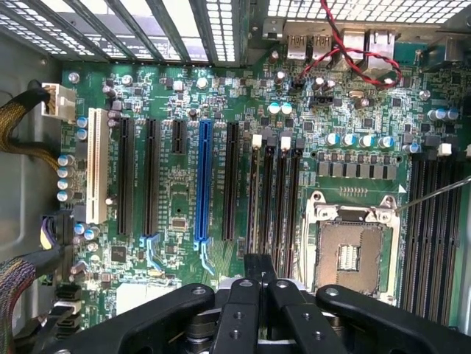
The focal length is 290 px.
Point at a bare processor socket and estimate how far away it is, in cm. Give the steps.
Location: (349, 251)
Edges: (301, 244), (398, 250)
Size in the image = sqrt((398 - 301)**2 + (250 - 244)**2) = 97 px
True size ~ 7.7 cm
Distance from the camera = focal length * true size / size in the image = 290 * 7.7 / 97 = 23.0 cm
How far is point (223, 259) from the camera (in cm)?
23.1
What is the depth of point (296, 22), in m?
0.186
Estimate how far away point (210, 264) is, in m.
0.231
